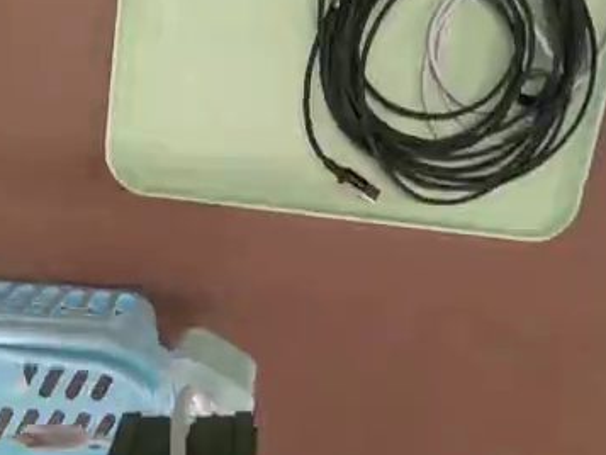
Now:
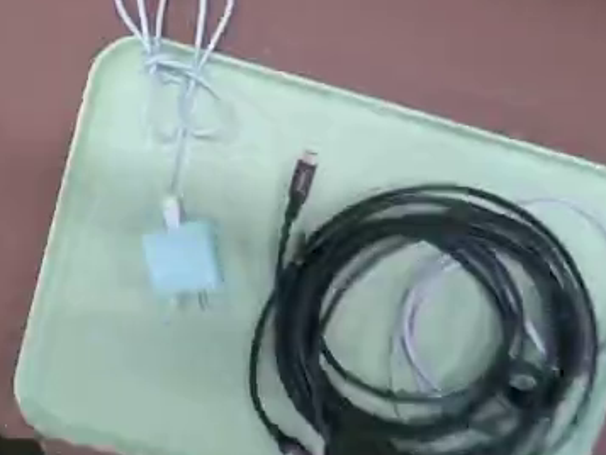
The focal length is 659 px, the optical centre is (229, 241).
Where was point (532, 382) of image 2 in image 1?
[539, 87]
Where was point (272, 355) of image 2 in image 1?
[322, 93]
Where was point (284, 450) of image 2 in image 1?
[340, 180]
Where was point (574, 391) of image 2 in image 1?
[578, 89]
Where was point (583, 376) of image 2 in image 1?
[585, 74]
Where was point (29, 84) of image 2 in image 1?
out of view
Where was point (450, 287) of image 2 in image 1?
[467, 13]
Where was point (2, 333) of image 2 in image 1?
[85, 105]
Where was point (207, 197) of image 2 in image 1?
out of view
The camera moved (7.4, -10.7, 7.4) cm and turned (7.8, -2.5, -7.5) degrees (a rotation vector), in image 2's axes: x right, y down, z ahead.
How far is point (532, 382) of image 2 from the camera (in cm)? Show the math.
Match in image 1: (539, 87)
Lens distortion: small
Corrected for the turn = (539, 87) rotated by (-7.8, 2.5, 7.5) degrees = (581, 220)
Shift in y = 220 − 382 = -162 px
Pixels from centre = 220 − 241 = -21 px
Depth = (focal length × move down − pixels from centre × move ahead) ÷ shift = (659 × (-10.7) − (-21) × 7.4) ÷ (-162) = (-7051.3 − (-155.4)) ÷ (-162) = -6895.9 ÷ (-162) = 42.6 cm
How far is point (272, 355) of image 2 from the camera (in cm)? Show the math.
Match in image 1: (322, 93)
Lens distortion: small
Corrected for the turn = (322, 93) rotated by (-7.8, 2.5, 7.5) degrees = (362, 199)
Shift in y = 199 − 355 = -156 px
Pixels from centre = 199 − 241 = -42 px
Depth = (focal length × move down − pixels from centre × move ahead) ÷ shift = (659 × (-10.7) − (-42) × 7.4) ÷ (-156) = (-7051.3 − (-310.8)) ÷ (-156) = -6740.5 ÷ (-156) = 43.2 cm
